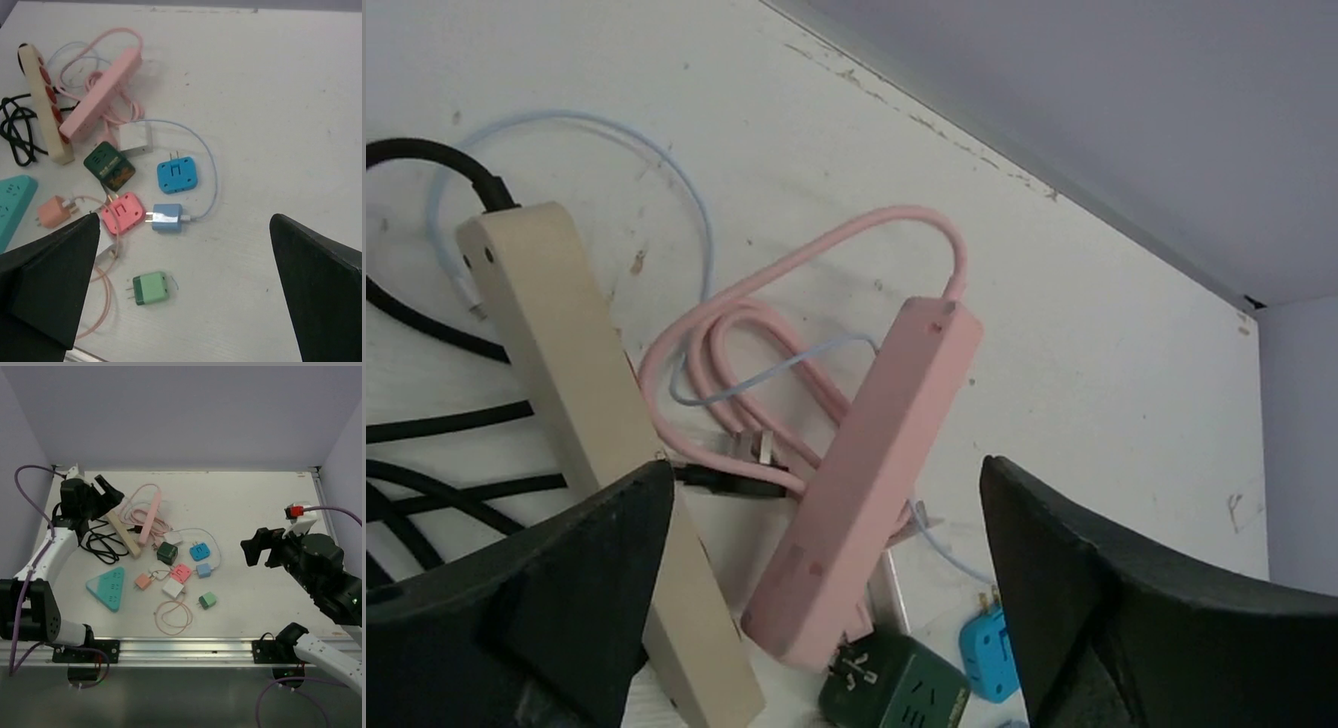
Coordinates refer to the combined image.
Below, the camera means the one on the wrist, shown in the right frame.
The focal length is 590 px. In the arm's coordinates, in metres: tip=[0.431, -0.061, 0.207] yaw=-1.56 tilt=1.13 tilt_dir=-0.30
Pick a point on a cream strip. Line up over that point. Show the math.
Cream strip: at (594, 440)
Going straight down, the gripper lands at: (636, 476)
Gap right in the image ≈ -0.036 m
Gap up in the image ≈ 0.011 m
Image right, in the arm's axes = (cos(yaw), sin(yaw)) = (cos(-1.56), sin(-1.56)) = (0.011, -1.000)
Image up, in the arm's axes = (-sin(yaw), cos(yaw)) = (1.000, 0.011)
Move = gap right × image right + gap up × image up = -0.036 × (0.011, -1.000) + 0.011 × (1.000, 0.011) = (0.011, 0.036) m
New position = tip + move = (0.431, -0.061) + (0.011, 0.036) = (0.442, -0.025) m
Distance to move = √(0.011² + 0.036²) = 0.038 m
Already lined up (within 0.02 m)? 0.038 ≥ 0.02, so no
